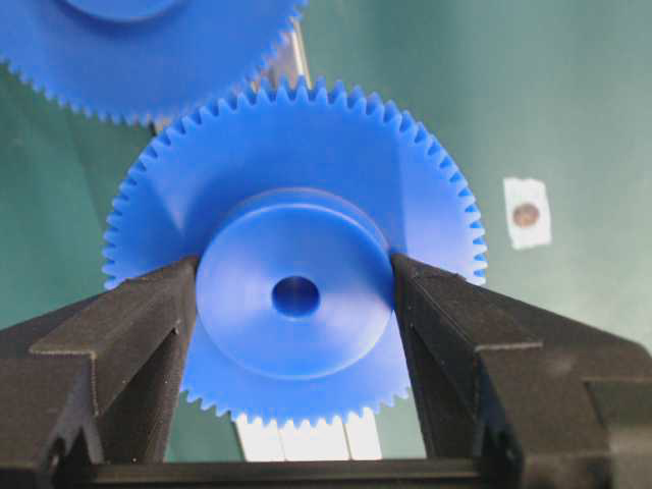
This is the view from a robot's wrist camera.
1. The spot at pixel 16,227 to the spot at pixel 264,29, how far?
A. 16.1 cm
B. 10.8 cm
A
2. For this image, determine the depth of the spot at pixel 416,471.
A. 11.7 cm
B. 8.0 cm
B
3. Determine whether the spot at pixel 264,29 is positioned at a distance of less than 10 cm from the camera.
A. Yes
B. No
B
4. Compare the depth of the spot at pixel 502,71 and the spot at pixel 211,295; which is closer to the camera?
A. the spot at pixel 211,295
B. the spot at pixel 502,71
A
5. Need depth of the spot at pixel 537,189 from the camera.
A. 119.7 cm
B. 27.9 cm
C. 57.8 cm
B
